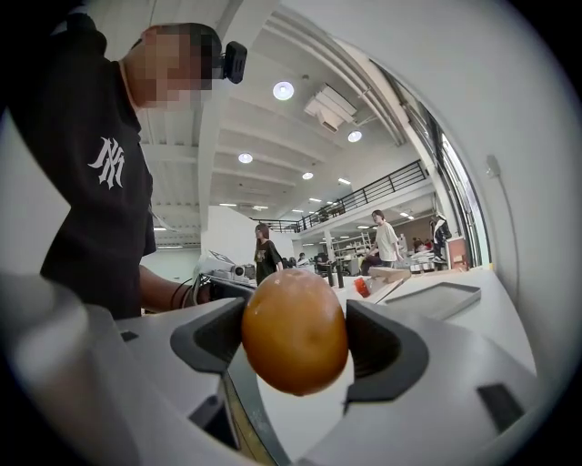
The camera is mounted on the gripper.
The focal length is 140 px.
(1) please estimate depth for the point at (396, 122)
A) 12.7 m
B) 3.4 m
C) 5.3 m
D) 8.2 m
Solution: B
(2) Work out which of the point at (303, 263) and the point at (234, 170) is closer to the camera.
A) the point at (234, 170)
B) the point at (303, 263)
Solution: B
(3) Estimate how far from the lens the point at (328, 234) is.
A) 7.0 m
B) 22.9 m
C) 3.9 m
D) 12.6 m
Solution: A
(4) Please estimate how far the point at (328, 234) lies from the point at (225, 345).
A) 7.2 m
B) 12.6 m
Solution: A
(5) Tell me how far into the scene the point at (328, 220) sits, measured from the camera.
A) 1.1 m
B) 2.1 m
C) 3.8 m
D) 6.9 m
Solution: D
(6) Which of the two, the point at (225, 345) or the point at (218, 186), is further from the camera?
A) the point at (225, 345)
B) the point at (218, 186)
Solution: B
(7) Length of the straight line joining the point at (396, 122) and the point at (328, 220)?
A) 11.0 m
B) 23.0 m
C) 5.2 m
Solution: C
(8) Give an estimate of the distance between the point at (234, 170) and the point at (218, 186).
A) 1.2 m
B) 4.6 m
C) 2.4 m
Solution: A
